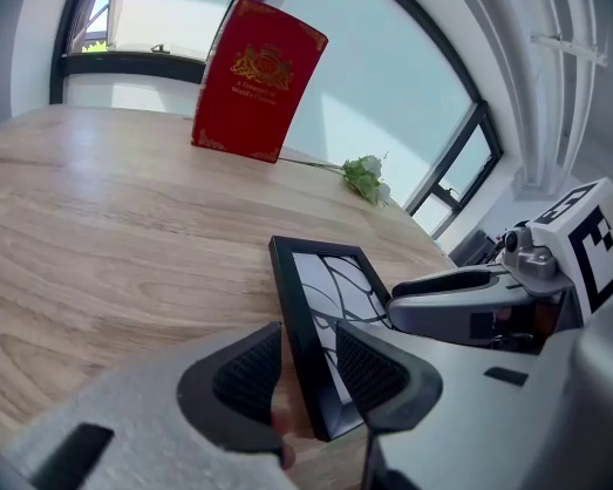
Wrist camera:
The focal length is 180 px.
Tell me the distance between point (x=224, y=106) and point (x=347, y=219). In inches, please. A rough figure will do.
11
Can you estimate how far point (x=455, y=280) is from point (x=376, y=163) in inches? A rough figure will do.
14
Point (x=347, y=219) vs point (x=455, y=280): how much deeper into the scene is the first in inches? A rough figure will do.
6
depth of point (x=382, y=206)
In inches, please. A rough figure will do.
18
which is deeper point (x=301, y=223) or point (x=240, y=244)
point (x=301, y=223)
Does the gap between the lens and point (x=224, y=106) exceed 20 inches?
no
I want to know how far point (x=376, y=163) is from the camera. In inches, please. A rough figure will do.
16
